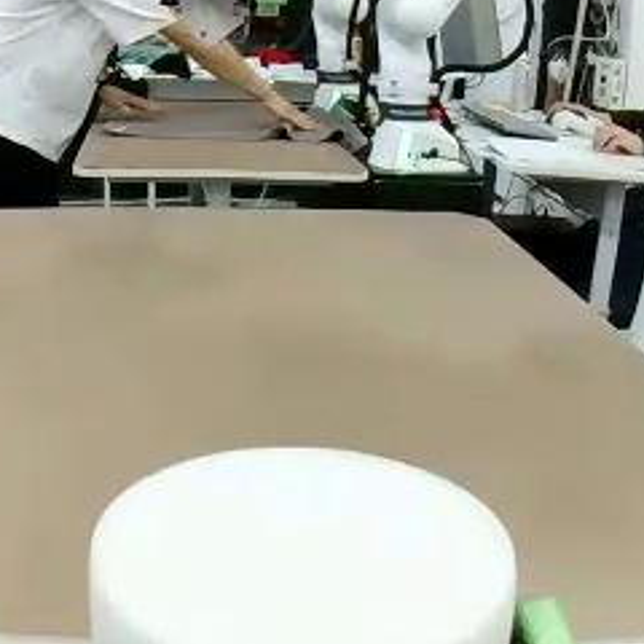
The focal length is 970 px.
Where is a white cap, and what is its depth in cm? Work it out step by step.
Location: (301, 610)
Edges: (92, 610), (513, 610)
Span in pixels = 513 - 92 = 421 px
Physical span ~ 4.9 cm
Depth = focal length * physical span / span in pixels = 970 * 4.9 / 421 = 11.3 cm
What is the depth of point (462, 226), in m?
1.03
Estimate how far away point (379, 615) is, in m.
0.10
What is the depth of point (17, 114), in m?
2.09
